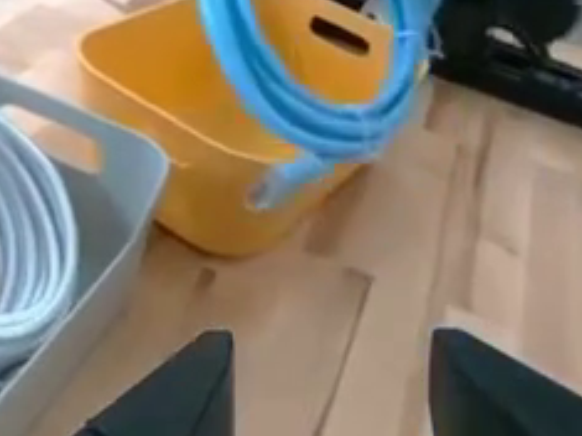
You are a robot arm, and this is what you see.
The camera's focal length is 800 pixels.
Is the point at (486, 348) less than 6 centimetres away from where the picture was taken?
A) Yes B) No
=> B)
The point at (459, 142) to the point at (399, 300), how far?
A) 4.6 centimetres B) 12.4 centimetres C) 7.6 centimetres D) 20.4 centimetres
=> D)
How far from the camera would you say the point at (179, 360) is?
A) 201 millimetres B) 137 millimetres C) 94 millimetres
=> C)
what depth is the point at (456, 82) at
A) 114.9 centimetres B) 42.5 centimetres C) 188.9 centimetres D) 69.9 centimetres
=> D)
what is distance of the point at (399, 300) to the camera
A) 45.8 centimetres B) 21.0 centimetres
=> A)
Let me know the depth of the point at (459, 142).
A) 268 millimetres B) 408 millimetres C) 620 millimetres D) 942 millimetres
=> C)
